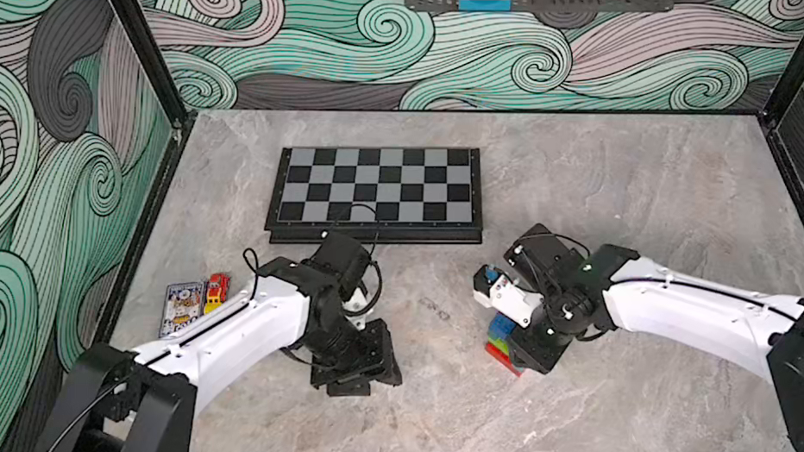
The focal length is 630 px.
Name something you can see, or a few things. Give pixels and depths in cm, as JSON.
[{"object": "black grey chessboard", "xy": [401, 195], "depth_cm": 106.1}]
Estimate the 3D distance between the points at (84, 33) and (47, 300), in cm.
40.7
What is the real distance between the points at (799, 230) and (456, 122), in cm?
63.2
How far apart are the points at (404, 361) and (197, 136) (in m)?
0.612
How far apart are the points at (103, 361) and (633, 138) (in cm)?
98.6
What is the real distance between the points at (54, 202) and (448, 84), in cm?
68.2
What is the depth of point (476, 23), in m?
1.123
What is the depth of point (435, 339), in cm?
93.8
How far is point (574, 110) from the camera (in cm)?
126.6
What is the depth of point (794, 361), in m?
0.457
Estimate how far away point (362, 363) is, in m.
0.760
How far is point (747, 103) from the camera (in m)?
1.271
